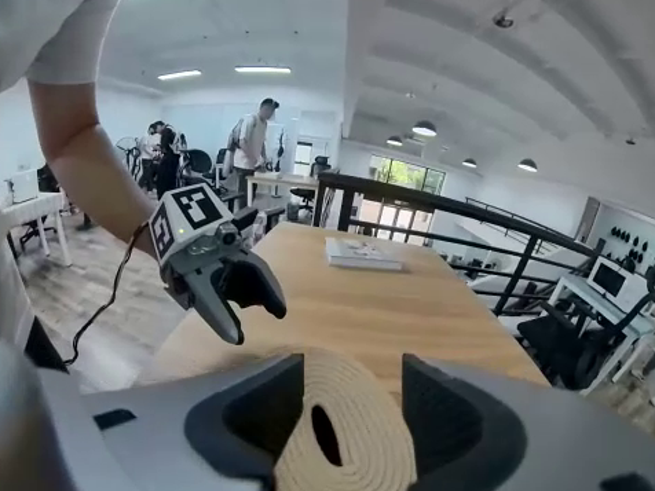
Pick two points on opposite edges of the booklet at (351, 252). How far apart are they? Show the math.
True size ≈ 25.2 cm
Endpoints: (324, 251), (394, 256)
Size in pixels = sqrt((394 - 324)^2 + (256 - 251)^2) = 70 px
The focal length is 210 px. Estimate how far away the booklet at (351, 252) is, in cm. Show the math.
Distance = focal length * true size / size in pixels = 210 * 25.2 / 70 = 75.6 cm
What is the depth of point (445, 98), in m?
4.148
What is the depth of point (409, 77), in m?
3.727
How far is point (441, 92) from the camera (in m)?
3.966
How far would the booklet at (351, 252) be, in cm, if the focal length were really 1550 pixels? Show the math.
Distance = focal length * true size / size in pixels = 1550 * 25.2 / 70 = 558.0 cm
